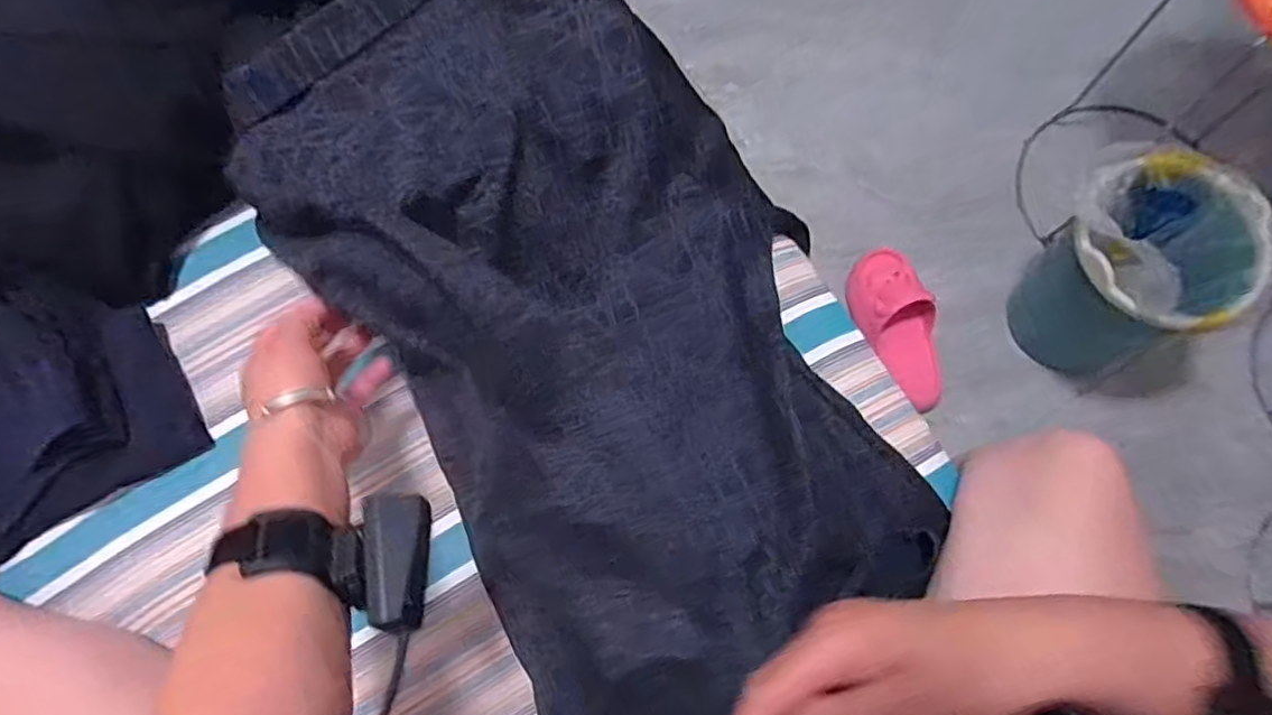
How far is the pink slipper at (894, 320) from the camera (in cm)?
108.3
